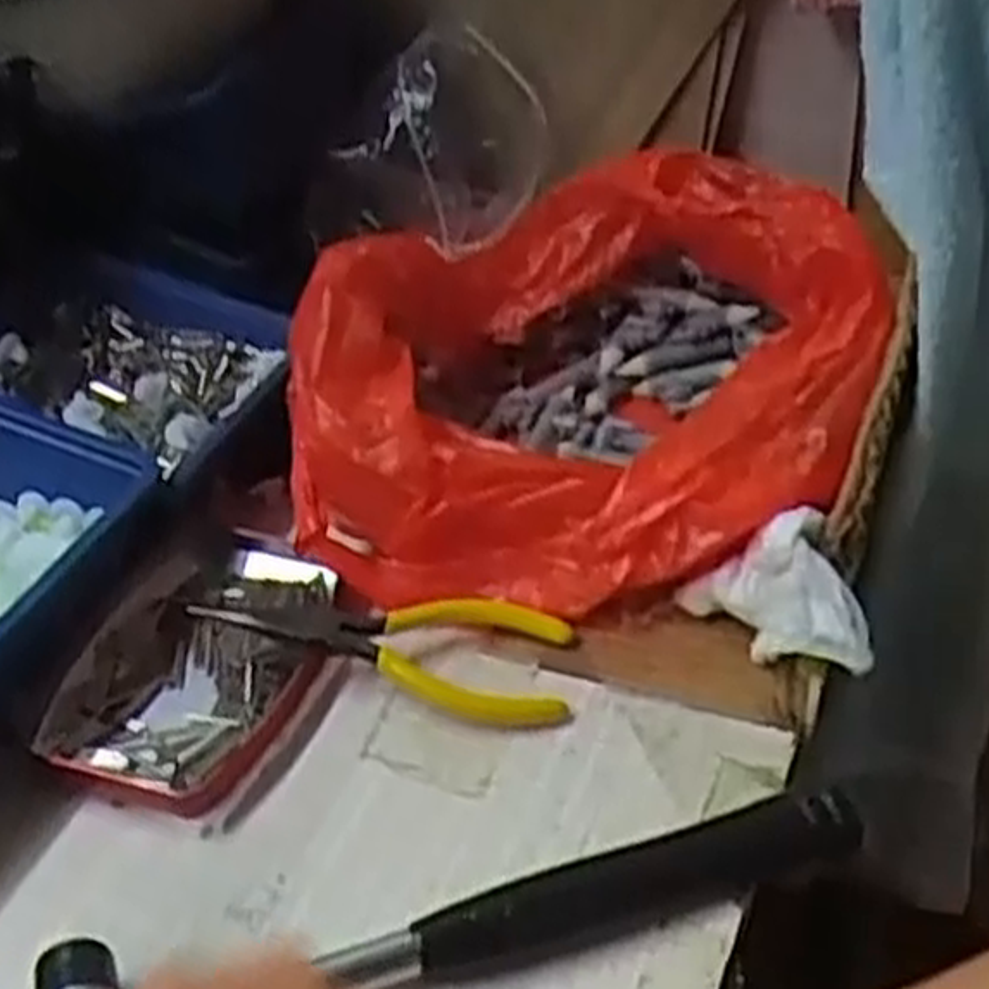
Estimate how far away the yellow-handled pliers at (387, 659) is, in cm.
46.2
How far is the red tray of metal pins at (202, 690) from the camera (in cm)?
47.1
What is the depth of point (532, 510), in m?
0.480
